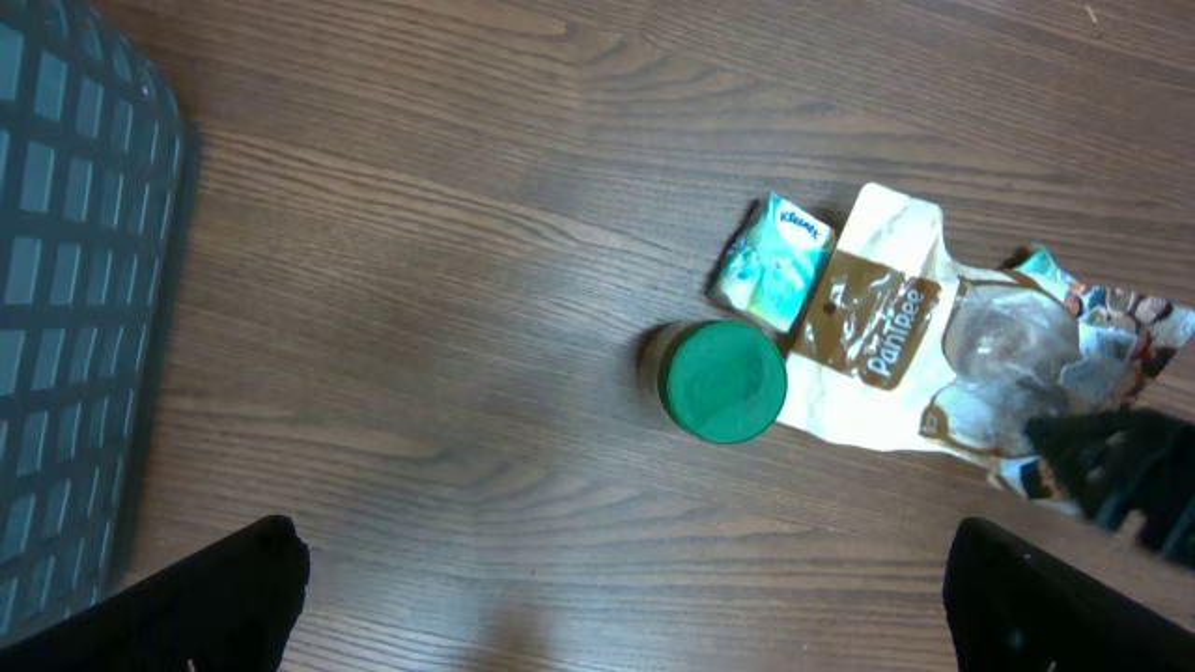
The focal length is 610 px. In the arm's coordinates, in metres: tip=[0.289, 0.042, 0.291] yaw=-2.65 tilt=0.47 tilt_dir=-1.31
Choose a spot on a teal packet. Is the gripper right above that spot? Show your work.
Teal packet: at (777, 254)
Where the gripper would land: (544, 387)
Gap right in the image ~ 0.141 m
Gap up in the image ~ 0.086 m
Image right, in the arm's axes = (cos(yaw), sin(yaw)) = (cos(-2.65), sin(-2.65)) = (-0.882, -0.472)
Image up, in the arm's axes = (-sin(yaw), cos(yaw)) = (0.472, -0.882)
Move = gap right * image right + gap up * image up = 0.141 * (-0.882, -0.472) + 0.086 * (0.472, -0.882) = (-0.084, -0.142) m
Goal = tip + move = (0.289, 0.042) + (-0.084, -0.142) = (0.205, -0.100) m
Length of the move = sqrt((-0.084)**2 + (-0.142)**2) = 0.165 m
Lined up (within 0.02 m)? 0.165 >= 0.02, so no
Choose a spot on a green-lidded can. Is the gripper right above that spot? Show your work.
Green-lidded can: at (716, 376)
Where the gripper would land: (544, 387)
Gap right in the image ~ 0.087 m
Gap up in the image ~ 0.014 m
Image right, in the arm's axes = (cos(yaw), sin(yaw)) = (cos(-2.65), sin(-2.65)) = (-0.882, -0.472)
Image up, in the arm's axes = (-sin(yaw), cos(yaw)) = (0.472, -0.882)
Move = gap right * image right + gap up * image up = 0.087 * (-0.882, -0.472) + 0.014 * (0.472, -0.882) = (-0.070, -0.053) m
Goal = tip + move = (0.289, 0.042) + (-0.070, -0.053) = (0.219, -0.011) m
Length of the move = sqrt((-0.070)**2 + (-0.053)**2) = 0.088 m
Lined up (within 0.02 m)? 0.088 >= 0.02, so no
